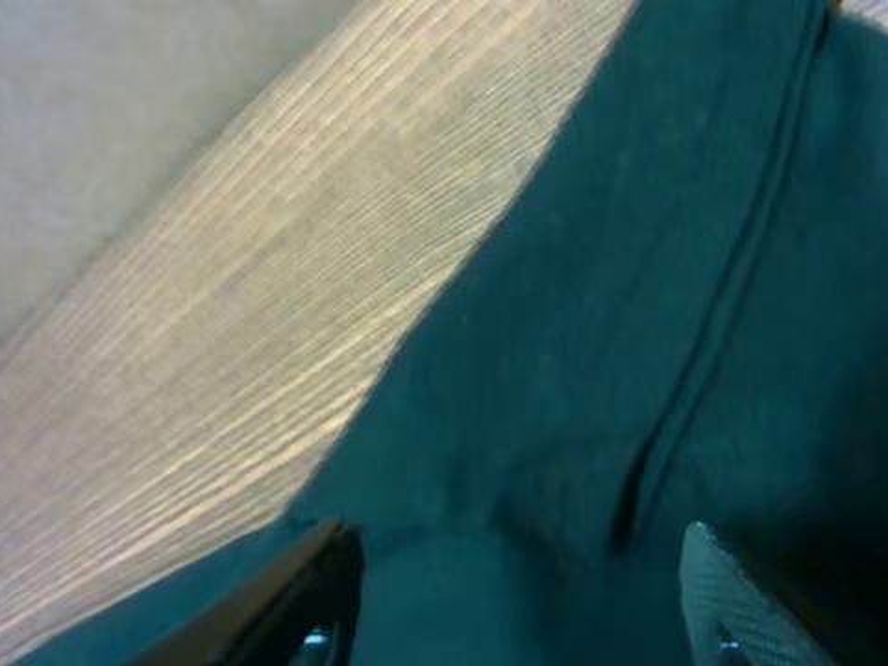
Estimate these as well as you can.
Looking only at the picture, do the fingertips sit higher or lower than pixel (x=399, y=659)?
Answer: Higher.
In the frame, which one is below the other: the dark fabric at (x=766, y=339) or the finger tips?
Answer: The finger tips.
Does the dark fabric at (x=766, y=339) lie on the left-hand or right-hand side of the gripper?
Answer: Right.
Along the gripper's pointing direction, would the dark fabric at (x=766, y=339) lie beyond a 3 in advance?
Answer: No.
